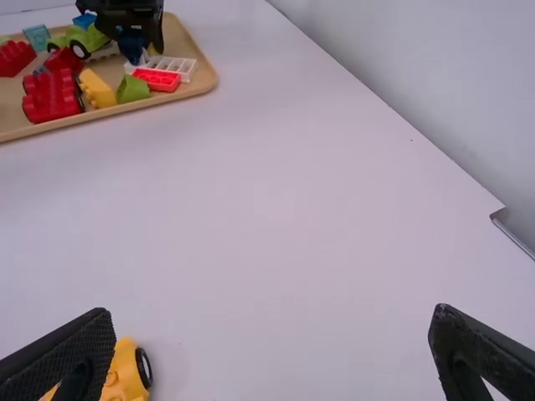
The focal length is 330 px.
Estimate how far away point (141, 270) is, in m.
0.284
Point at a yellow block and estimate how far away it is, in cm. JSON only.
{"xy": [97, 91], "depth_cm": 40.1}
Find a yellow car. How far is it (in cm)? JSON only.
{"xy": [129, 379], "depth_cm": 20.7}
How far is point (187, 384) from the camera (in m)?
0.231
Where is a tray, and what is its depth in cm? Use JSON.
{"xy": [15, 127], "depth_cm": 39.7}
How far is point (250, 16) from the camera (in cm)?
61.5
